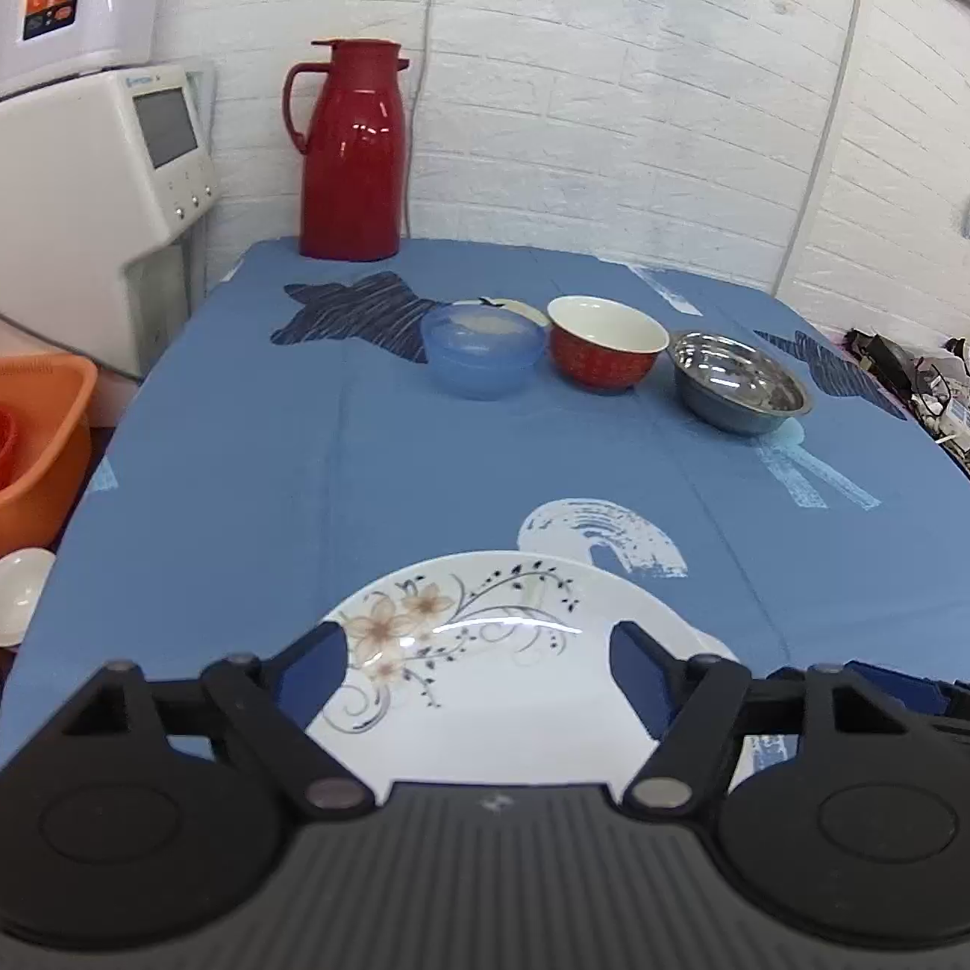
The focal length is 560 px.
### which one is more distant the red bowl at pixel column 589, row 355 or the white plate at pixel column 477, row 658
The red bowl, by depth.

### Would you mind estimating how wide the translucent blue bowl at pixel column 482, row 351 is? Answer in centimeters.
Maybe 8.9 centimetres.

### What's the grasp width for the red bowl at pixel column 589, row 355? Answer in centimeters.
Probably around 8.8 centimetres.

